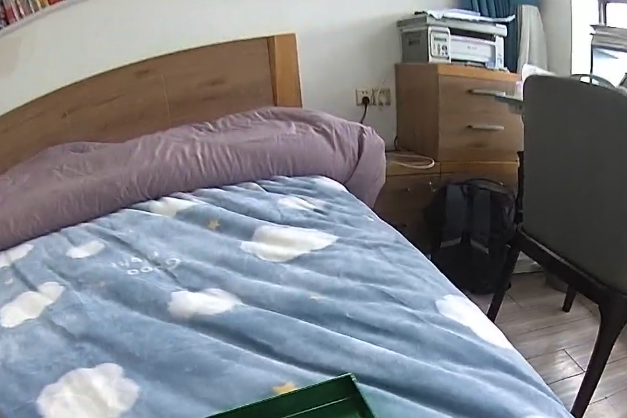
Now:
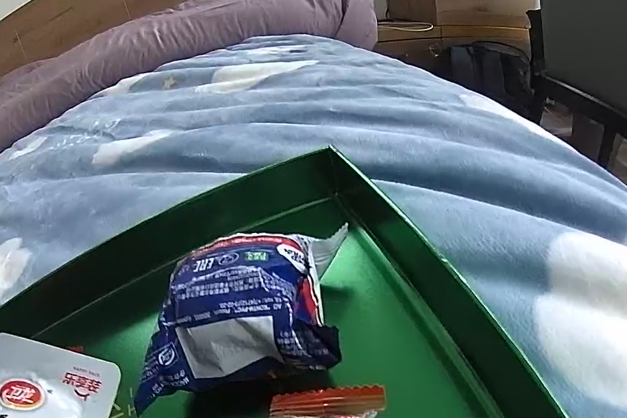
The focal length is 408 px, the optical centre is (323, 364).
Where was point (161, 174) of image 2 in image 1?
[234, 348]
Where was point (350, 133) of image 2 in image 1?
[360, 347]
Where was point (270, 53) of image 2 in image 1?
[298, 209]
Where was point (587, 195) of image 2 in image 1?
[492, 401]
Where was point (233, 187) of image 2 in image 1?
[296, 392]
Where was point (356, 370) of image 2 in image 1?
out of view
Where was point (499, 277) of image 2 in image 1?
out of view
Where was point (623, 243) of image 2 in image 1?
out of view
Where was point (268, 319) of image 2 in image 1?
out of view
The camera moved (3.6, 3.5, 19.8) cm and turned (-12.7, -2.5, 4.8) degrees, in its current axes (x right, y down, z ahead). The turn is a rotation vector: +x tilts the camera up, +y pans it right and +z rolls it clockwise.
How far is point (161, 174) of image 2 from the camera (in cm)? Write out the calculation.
Match in image 1: (234, 348)
Lens distortion: too large to triangulate
Depth ≈ 28.3 cm
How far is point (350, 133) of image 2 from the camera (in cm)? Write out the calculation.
Match in image 1: (360, 347)
Lens distortion: too large to triangulate
Depth ≈ 25.2 cm
